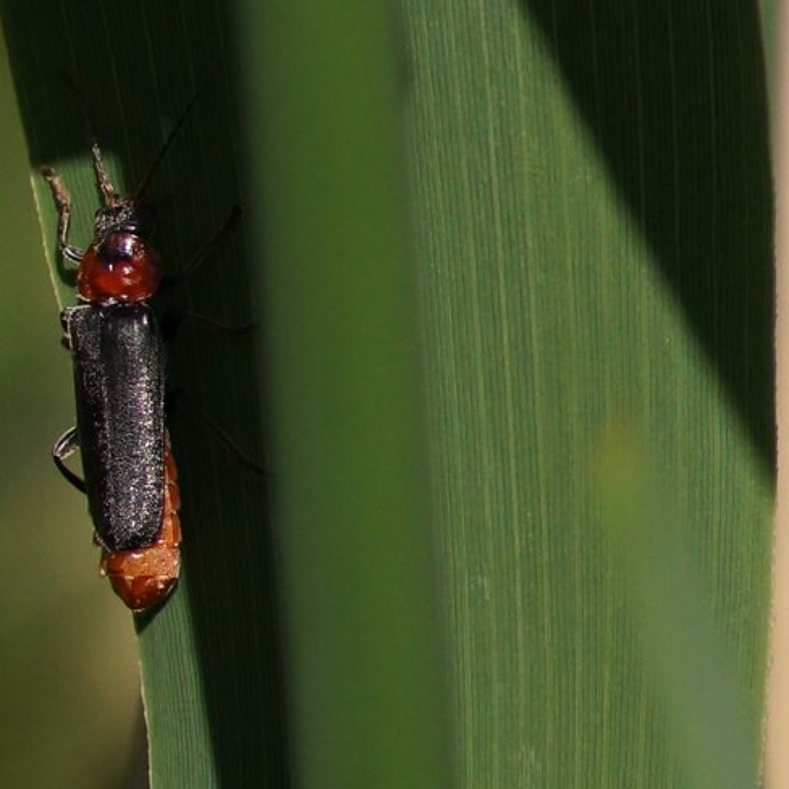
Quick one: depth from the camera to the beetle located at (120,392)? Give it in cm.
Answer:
4.6
